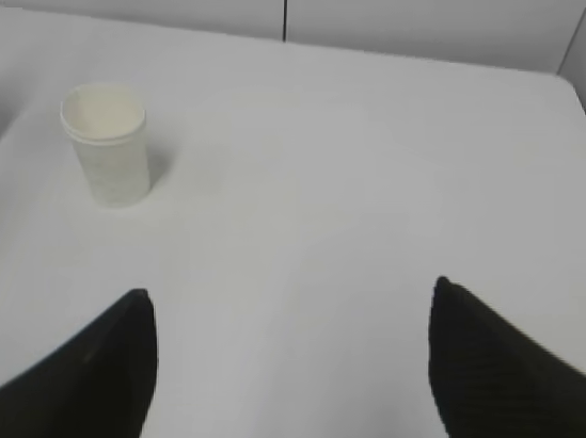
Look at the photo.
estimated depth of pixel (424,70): 682 mm
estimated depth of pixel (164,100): 600 mm
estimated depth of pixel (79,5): 721 mm
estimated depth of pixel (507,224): 497 mm
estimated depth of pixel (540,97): 653 mm
